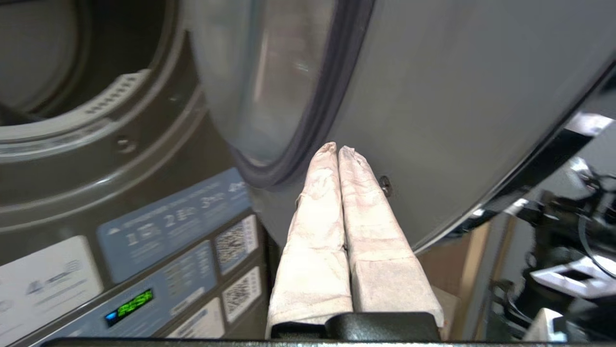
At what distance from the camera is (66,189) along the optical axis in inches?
14.74

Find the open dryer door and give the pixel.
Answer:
(457,106)

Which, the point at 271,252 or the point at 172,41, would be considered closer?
the point at 172,41

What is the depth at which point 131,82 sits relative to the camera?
445 millimetres

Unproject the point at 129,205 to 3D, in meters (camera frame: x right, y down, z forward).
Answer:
(-0.243, 0.038, 0.428)

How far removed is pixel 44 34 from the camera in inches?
26.75

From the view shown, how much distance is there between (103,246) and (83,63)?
485mm

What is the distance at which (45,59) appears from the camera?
68.3 centimetres

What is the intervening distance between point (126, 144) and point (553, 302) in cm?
71.7

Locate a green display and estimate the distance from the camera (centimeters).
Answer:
(129, 303), 45.7 centimeters

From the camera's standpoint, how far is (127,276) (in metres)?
0.445

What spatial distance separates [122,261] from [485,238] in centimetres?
106.3

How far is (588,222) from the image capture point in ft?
1.517

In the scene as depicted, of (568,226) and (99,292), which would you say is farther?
(568,226)

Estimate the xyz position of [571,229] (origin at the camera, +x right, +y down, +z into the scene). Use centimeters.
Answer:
(40.8, 8.1, 48.1)

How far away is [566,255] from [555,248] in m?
0.017

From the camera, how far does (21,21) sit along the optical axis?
673mm

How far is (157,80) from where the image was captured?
45.5cm

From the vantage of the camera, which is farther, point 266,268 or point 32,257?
point 266,268
